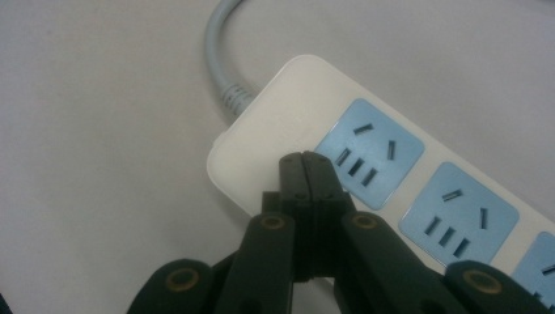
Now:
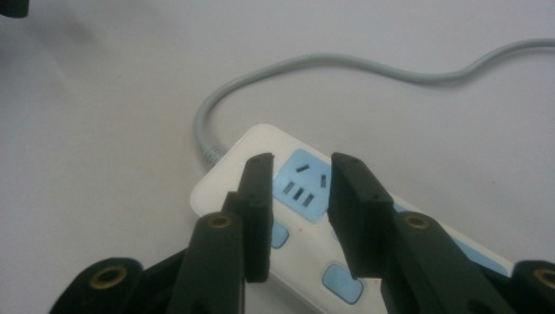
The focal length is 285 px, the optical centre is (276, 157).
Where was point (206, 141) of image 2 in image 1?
[223, 74]
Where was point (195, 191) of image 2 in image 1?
[214, 155]
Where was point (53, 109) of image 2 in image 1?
[0, 6]
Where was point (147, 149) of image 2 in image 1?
[142, 78]
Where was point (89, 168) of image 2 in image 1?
[69, 101]
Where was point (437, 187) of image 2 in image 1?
[526, 153]
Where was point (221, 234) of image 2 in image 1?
on the gripper
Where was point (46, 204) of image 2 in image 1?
[21, 148]
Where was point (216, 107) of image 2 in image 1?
[233, 17]
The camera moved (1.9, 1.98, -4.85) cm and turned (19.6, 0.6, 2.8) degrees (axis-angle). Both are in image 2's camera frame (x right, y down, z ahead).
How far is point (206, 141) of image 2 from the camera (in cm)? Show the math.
In image 1: (223, 74)
Lens distortion: small
With the camera's turn undone = (223, 74) rotated by (-19.6, -0.6, -2.8) degrees = (220, 176)
Disparity in y = 176 − 141 = 35 px
Pixels from centre = 176 − 157 = 19 px
Depth = (focal length × move down − pixels from centre × move ahead) ÷ disparity = (285 × 1.98 − 19 × (-4.85)) ÷ 35 = (564.3 − (-92.15)) ÷ 35 = 656.45 ÷ 35 = 18.8 cm
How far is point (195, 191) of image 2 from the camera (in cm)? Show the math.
In image 1: (214, 155)
Lens distortion: small
With the camera's turn undone = (214, 155) rotated by (-19.6, -0.6, -2.8) degrees = (209, 260)
Disparity in y = 260 − 191 = 69 px
Pixels from centre = 260 − 157 = 103 px
Depth = (focal length × move down − pixels from centre × move ahead) ÷ disparity = (285 × 1.98 − 103 × (-4.85)) ÷ 69 = (564.3 − (-499.55)) ÷ 69 = 1063.85 ÷ 69 = 15.4 cm
